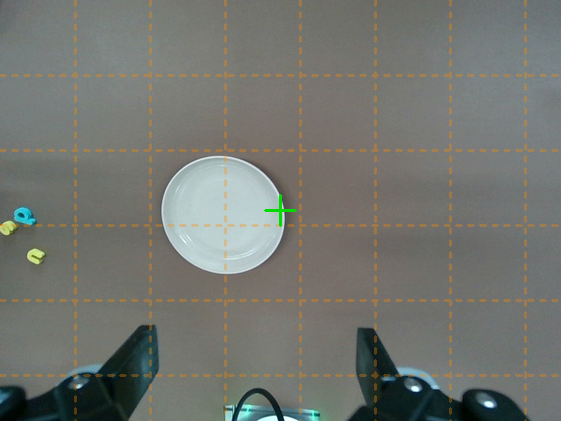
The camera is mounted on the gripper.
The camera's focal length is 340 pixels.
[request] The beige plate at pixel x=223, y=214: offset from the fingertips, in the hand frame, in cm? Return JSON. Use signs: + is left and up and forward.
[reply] {"left_cm": 8.3, "up_cm": 0.9, "forward_cm": 40.5}
